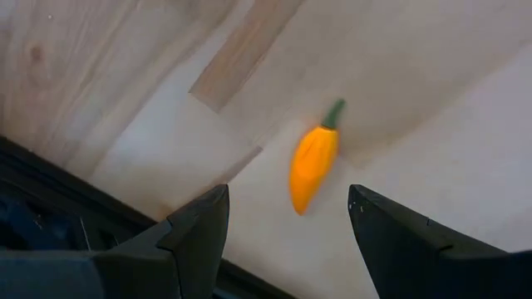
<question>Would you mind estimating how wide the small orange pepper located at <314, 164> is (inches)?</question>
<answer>Around 0.8 in, I'd say.</answer>
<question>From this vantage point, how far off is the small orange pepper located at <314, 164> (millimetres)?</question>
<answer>Its depth is about 128 mm.</answer>
